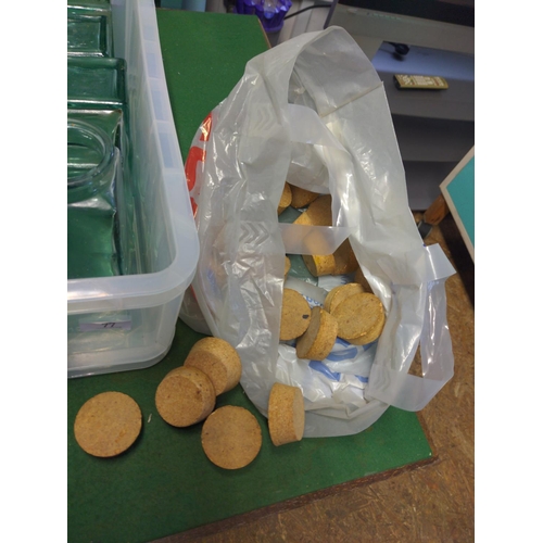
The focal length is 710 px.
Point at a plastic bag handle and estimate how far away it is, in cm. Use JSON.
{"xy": [430, 349], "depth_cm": 77.5}
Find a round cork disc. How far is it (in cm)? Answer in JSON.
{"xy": [108, 424], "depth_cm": 68.9}
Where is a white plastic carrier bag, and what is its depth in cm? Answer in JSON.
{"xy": [249, 242], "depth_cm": 74.9}
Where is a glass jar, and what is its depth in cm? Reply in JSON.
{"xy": [91, 201], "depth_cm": 64.9}
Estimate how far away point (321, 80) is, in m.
0.82
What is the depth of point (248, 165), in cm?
75.3
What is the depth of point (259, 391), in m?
0.74
